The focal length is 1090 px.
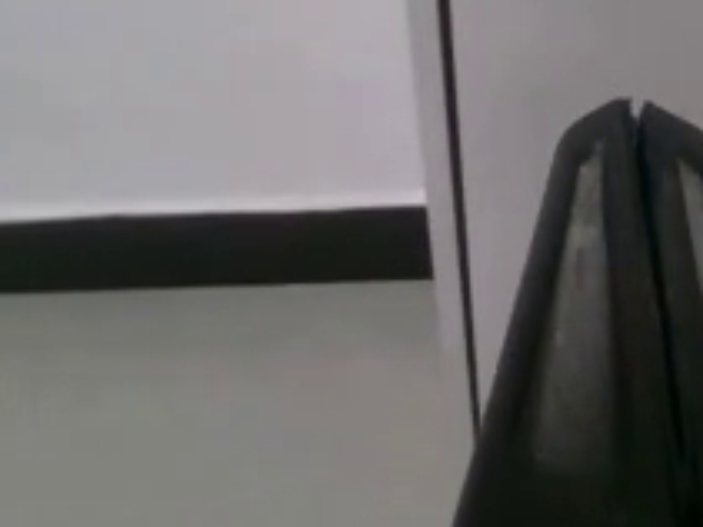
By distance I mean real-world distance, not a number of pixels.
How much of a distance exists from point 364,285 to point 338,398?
0.317 feet

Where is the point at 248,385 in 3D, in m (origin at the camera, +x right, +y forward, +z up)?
(-0.068, 0.795, -0.084)

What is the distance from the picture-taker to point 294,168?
768mm

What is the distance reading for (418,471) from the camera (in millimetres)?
737

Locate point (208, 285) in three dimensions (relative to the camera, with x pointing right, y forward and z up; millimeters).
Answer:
(-102, 847, -15)

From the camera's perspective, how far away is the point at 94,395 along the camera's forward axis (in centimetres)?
80.8

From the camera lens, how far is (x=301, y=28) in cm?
68.0

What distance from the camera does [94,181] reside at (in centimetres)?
79.1

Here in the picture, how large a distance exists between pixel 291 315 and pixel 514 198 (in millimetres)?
481

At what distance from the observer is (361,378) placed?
2.577 ft

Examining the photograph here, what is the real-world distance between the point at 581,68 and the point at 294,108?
42.2 centimetres

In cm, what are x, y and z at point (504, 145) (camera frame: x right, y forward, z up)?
(4.9, 34.5, 3.8)

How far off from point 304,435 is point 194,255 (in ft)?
0.52

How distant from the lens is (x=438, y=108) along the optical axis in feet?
1.08

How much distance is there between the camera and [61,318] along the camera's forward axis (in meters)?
0.85

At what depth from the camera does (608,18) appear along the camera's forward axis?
0.31 meters
